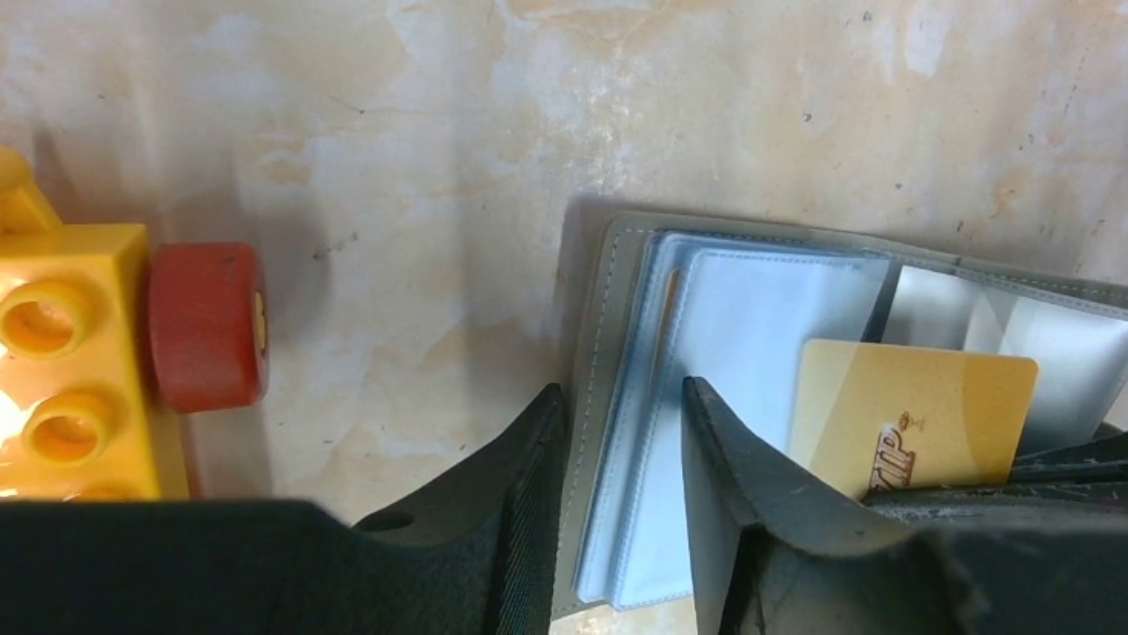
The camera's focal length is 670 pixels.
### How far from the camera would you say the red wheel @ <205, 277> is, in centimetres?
10 cm

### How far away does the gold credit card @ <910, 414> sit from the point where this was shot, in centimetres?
16 cm

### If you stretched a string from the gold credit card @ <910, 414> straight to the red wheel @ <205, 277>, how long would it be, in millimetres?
152 mm

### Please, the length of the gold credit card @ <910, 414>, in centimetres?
5 cm

